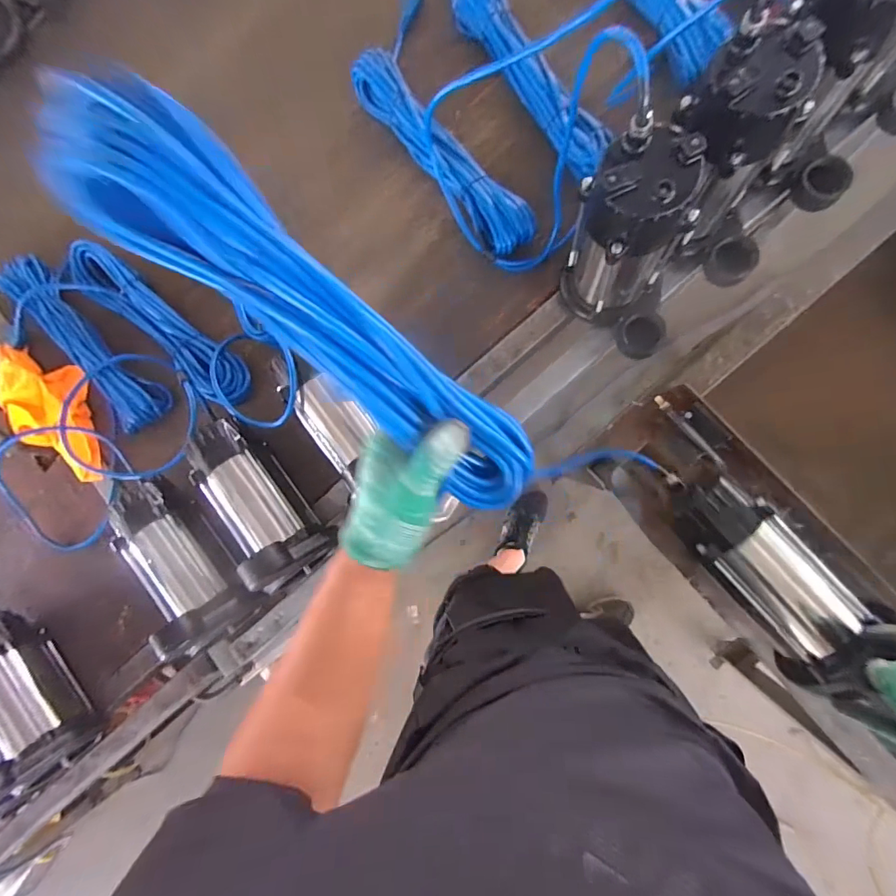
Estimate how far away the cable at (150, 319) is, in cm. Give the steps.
Opposite edges: (69, 247), (246, 398)
Real size ≈ 34.7 cm
Apparent size = √((246 - 69)² + (398 - 247)²) = 233 px
Focal length ≈ 450 px
Distance from the camera = focal length × real size / apparent size = 450 × 34.7 / 233 = 67.0 cm
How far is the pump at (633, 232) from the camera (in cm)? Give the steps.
Opposite edges: (680, 127), (617, 347)
Real size ≈ 24.8 cm
Apparent size = √((680 - 617)² + (347 - 127)²) = 229 px
Distance from the camera = focal length × real size / apparent size = 450 × 24.8 / 229 = 48.7 cm
